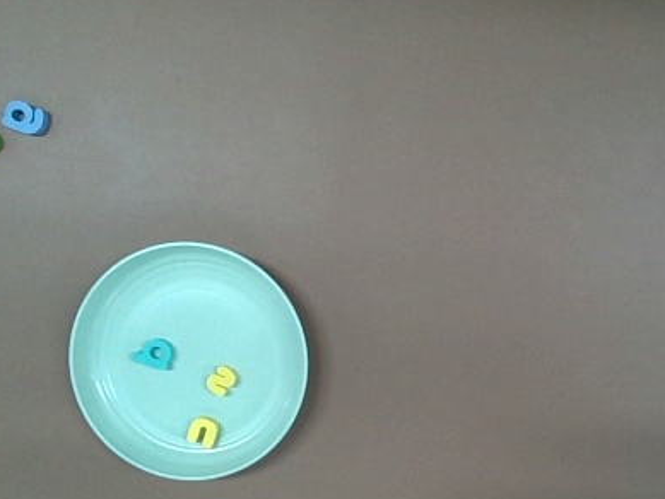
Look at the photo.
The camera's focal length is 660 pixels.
The blue plate near (180, 315) is roughly 19.7 cm across.
